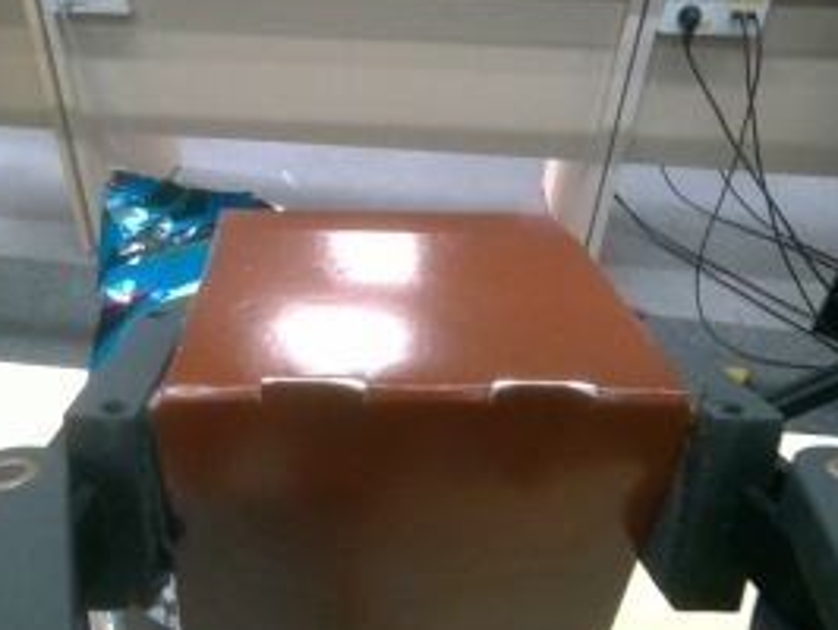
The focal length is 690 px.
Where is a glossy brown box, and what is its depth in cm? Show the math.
Location: (423, 414)
Opposite edges: (159, 442), (682, 442)
Span in pixels = 682 - 159 = 523 px
Real span ≈ 5.5 cm
Depth = focal length * real span / span in pixels = 690 * 5.5 / 523 = 7.3 cm
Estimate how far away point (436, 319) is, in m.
0.08
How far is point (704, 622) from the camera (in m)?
0.29
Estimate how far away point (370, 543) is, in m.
0.08
